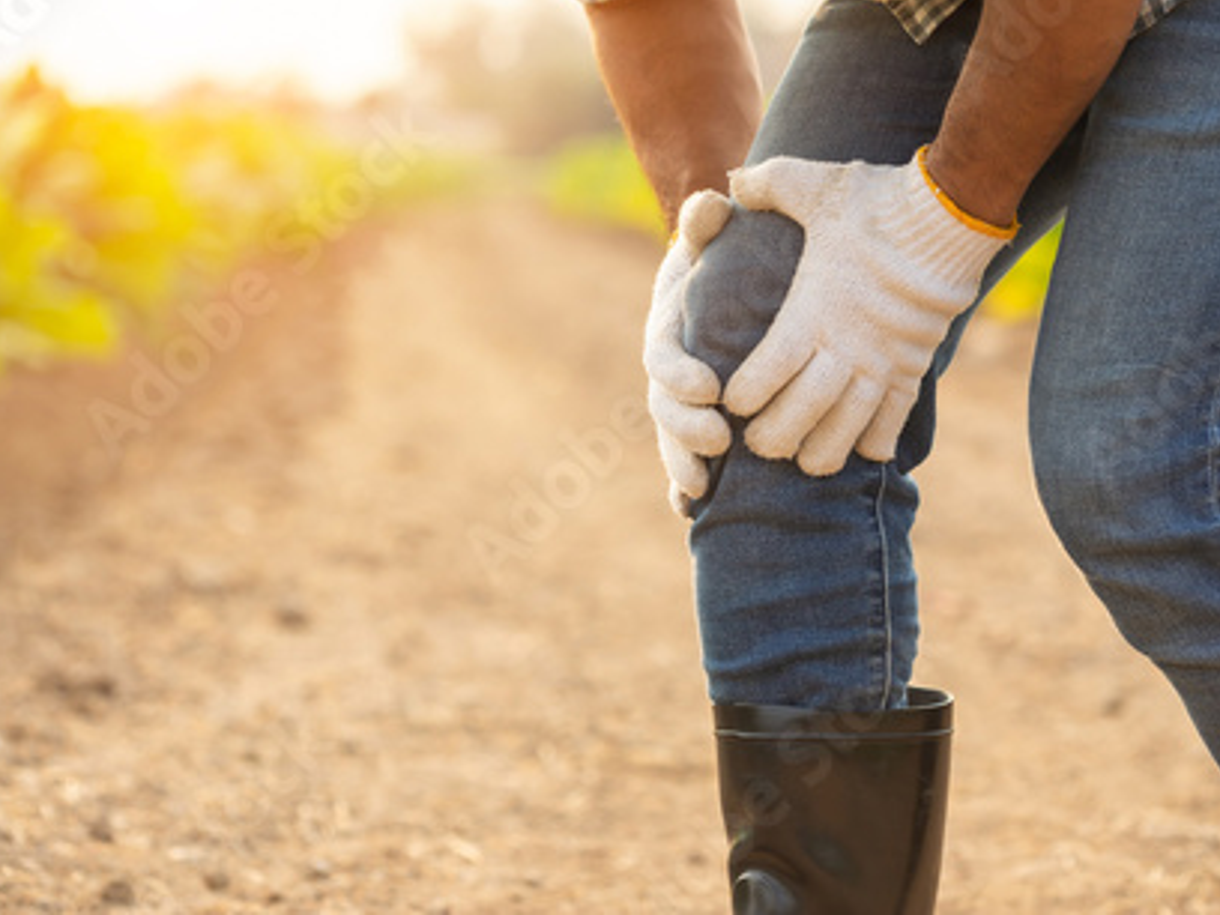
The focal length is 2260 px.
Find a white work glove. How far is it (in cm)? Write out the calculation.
Pixel: (853, 306)
Endpoints: (802, 467), (922, 151)
Size in the image = sqrt((922 - 802)**2 + (467 - 151)**2) = 338 px
Real size ~ 19.0 cm
Distance = focal length * real size / size in the image = 2260 * 19.0 / 338 = 127.0 cm
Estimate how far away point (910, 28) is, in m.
1.327
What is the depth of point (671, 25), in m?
1.440
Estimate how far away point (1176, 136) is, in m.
1.202
